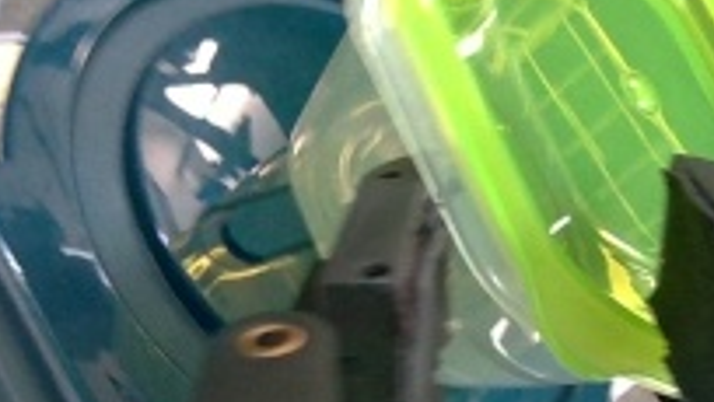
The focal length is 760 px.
1. What depth does the camera see point (229, 43) at? Use inches.
7.4
2. closer to camera: point (680, 365) or point (159, 99)?
point (680, 365)
3. Is point (596, 169) nearer to the point the photo was taken from than point (390, 190)?
no
4. Estimate how far from the lens point (299, 19) is. Use inches.
8.0
5. Tell me how far into the scene point (173, 214) sits, measured from the camera. Use inches.
6.3
6. need distance point (680, 365) to point (596, 169)
Use inches.
3.1
